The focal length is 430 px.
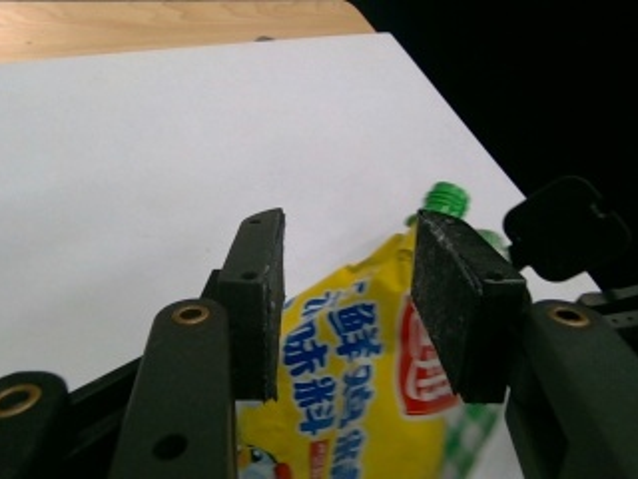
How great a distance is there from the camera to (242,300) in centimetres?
7.8

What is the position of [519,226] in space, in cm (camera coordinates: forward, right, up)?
(36.3, 16.6, 1.1)

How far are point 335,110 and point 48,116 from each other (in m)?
0.287

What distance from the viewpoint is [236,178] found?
0.363m

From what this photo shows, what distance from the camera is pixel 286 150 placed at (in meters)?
0.412

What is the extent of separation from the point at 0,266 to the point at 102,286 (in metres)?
0.054

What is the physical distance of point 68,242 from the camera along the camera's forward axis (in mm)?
264

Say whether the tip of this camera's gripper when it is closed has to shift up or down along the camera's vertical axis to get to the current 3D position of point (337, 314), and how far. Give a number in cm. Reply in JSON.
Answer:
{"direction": "down", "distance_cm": 2.8}

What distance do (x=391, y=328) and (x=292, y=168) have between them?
0.271 m

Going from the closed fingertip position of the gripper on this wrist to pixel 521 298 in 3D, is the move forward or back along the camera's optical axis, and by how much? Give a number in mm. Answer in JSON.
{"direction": "back", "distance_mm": 36}

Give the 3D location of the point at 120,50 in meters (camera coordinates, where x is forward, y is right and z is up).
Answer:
(0.382, -0.179, 0.170)

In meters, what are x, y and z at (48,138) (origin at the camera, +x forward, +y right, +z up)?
(0.289, -0.185, 0.069)

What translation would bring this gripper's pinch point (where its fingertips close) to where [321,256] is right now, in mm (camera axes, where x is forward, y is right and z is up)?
(260, -4, -12)

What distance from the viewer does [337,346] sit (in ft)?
0.563

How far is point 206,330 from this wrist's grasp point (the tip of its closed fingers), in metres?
0.051

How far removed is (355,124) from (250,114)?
0.448 ft

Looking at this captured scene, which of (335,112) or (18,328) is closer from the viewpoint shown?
(18,328)

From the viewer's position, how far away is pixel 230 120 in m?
0.392

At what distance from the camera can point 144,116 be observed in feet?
1.123

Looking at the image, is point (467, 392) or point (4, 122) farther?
point (4, 122)

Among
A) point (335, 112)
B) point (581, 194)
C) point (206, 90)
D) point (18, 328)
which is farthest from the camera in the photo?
point (335, 112)

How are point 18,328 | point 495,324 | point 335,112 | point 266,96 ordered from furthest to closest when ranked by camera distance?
point 335,112
point 266,96
point 18,328
point 495,324

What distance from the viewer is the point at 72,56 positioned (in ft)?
1.150

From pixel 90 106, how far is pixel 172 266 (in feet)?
0.462

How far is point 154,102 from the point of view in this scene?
0.355 meters

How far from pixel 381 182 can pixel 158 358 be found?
423mm
